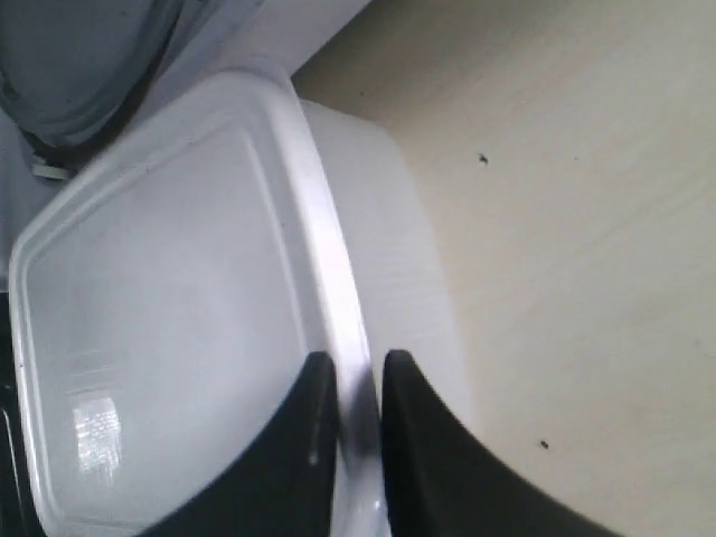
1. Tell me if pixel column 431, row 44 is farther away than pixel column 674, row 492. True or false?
true
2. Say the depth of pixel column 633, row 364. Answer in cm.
That's 13.5 cm.
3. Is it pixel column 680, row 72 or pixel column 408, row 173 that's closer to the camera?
Pixel column 680, row 72 is nearer.
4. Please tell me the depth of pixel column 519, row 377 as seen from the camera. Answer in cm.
The camera is 15.4 cm from pixel column 519, row 377.
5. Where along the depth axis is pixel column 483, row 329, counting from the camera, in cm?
Its depth is about 16.1 cm.
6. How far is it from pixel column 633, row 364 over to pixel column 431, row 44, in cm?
Close to 10.8 cm.
